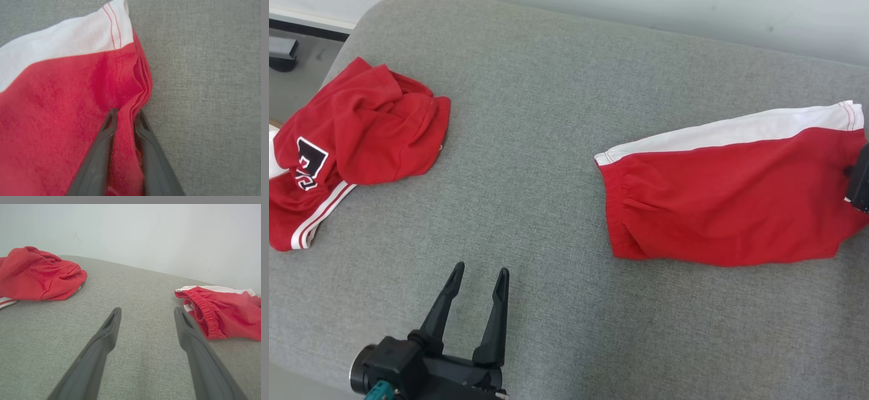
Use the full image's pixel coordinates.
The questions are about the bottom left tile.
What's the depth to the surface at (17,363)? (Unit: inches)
Depth: 6.6 in.
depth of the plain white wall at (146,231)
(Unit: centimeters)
That's 52.2 cm.
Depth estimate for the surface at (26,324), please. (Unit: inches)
8.3 in or so.
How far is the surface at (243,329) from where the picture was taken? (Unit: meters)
Close to 0.197 m.
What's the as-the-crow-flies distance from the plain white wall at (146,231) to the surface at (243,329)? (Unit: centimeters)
Around 47.6 cm, point to point.
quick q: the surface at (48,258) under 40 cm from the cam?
yes
